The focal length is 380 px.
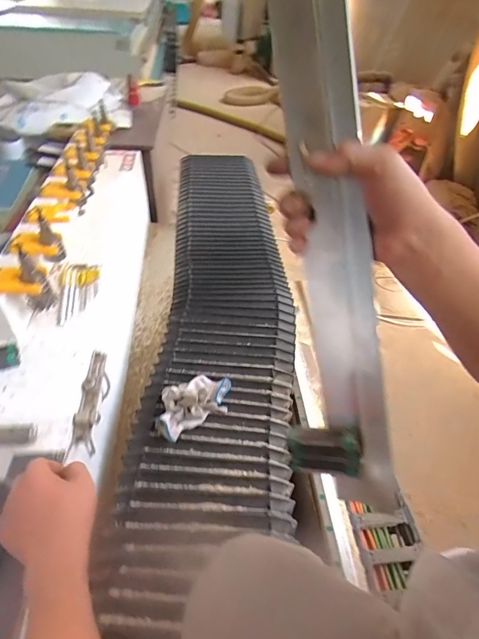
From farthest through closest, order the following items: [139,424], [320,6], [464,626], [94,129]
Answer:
[94,129]
[139,424]
[464,626]
[320,6]

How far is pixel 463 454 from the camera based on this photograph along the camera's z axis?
1.315 metres

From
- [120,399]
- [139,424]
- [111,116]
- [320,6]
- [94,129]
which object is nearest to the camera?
[320,6]

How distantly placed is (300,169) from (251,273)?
844mm

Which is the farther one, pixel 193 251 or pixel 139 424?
pixel 193 251

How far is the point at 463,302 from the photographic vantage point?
0.349 m

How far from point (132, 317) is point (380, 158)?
1.099 meters

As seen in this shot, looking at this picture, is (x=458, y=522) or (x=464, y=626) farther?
(x=458, y=522)

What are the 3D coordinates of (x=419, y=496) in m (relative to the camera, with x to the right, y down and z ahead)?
(0.649, 0.637, 1.354)

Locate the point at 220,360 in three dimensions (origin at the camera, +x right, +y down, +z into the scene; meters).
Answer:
(-0.048, 0.105, 0.969)

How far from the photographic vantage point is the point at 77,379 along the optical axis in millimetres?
729

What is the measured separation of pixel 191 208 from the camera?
5.001 feet

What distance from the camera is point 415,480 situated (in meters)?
1.365

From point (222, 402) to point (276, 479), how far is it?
0.664 ft

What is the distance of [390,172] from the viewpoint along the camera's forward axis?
0.304 metres

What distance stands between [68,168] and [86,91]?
778mm

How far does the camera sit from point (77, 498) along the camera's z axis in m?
0.416

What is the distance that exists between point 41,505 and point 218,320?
693 mm

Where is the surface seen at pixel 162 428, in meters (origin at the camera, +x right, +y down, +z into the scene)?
(-0.165, 0.233, 0.807)

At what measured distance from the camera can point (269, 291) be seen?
1136mm

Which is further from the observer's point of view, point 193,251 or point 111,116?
point 111,116

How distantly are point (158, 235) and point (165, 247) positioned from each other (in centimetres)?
7.1

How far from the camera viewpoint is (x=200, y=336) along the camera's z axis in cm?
102.4
